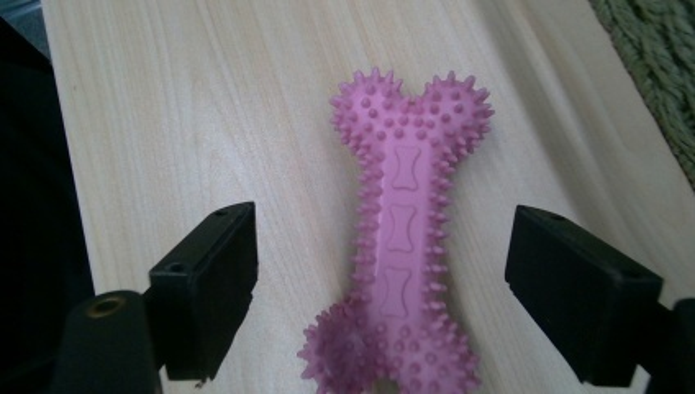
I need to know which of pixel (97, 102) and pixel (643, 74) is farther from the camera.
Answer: Pixel (97, 102).
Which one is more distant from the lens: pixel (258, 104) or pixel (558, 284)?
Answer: Pixel (258, 104).
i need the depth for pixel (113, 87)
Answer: 7 in.
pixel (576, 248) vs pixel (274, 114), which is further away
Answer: Pixel (274, 114).
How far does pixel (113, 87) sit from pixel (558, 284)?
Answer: 8 in.
